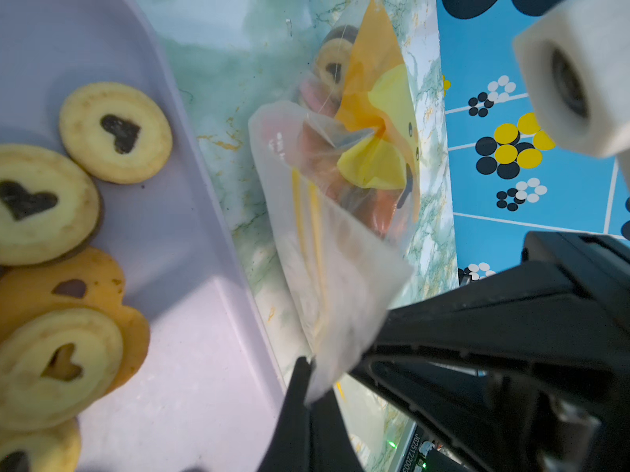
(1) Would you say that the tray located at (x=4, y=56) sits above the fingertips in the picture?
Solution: yes
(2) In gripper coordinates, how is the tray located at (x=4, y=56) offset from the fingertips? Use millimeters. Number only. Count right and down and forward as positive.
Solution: [-84, -93, 23]
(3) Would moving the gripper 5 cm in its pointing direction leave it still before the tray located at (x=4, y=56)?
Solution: no
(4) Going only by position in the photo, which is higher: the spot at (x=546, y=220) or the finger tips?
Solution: the spot at (x=546, y=220)
